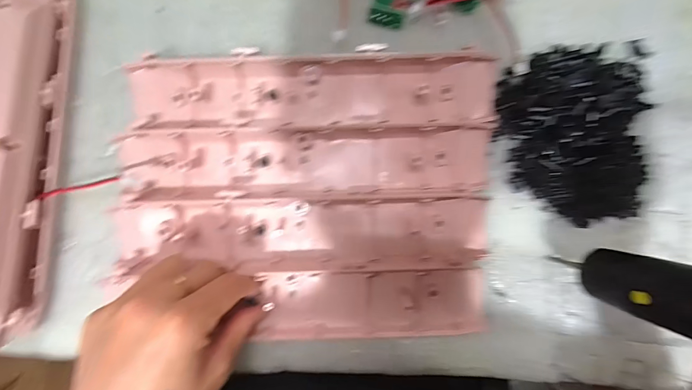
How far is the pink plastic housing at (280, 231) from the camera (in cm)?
24.1
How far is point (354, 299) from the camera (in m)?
0.228
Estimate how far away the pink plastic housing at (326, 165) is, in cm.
24.3
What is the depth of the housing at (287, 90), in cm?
24.7
